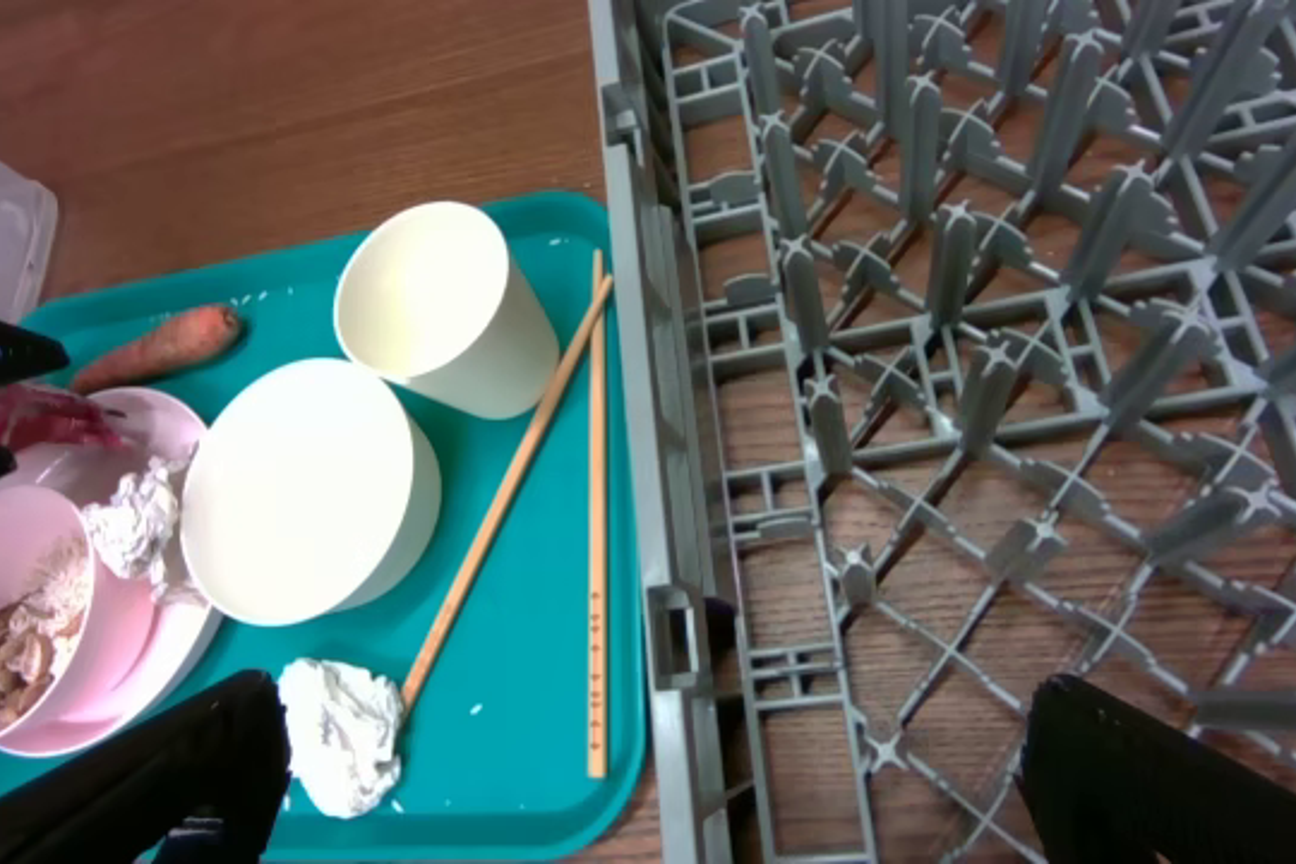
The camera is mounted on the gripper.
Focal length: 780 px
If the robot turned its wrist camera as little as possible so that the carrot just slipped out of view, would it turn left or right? right
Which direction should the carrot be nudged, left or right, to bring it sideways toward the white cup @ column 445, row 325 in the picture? right
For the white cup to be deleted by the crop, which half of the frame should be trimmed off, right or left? left
